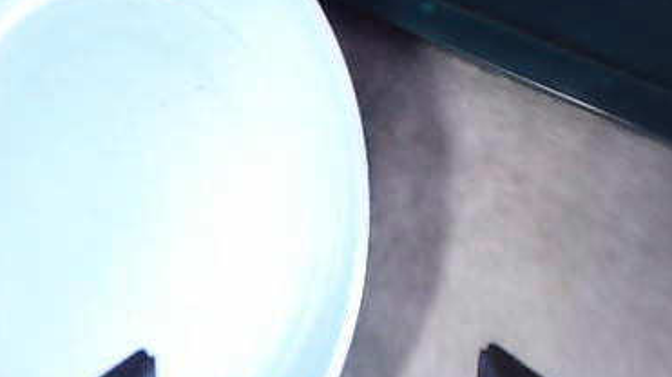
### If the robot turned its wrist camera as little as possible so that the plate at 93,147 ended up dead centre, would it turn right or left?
Left.

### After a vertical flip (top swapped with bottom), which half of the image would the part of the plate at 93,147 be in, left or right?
Left.

